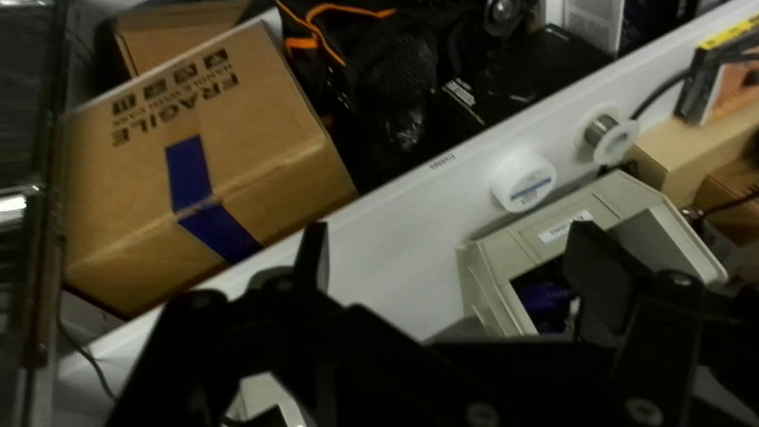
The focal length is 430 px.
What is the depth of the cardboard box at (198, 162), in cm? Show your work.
Actual size: about 30.7 cm
Edges: (65, 233), (310, 104)
Size in pixels = sqrt((310 - 65)^2 + (233 - 104)^2) = 277 px
Distance = focal length * actual size / size in pixels = 430 * 30.7 / 277 = 47.7 cm
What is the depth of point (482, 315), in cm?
56.6
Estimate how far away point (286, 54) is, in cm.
64.8
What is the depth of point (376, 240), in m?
0.454
